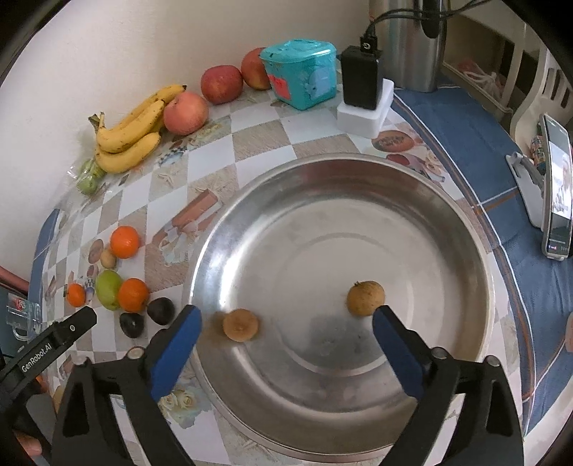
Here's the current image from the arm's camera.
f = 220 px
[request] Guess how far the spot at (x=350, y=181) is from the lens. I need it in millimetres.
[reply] 178 mm.
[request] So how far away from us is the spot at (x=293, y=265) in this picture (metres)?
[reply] 0.179 m.
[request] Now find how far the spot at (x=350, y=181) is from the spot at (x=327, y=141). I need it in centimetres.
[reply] 7.5 cm.
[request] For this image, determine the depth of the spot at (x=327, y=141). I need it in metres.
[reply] 0.222 m.
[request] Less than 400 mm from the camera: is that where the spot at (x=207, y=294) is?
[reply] Yes.
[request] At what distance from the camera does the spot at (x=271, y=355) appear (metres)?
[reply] 0.155 m.
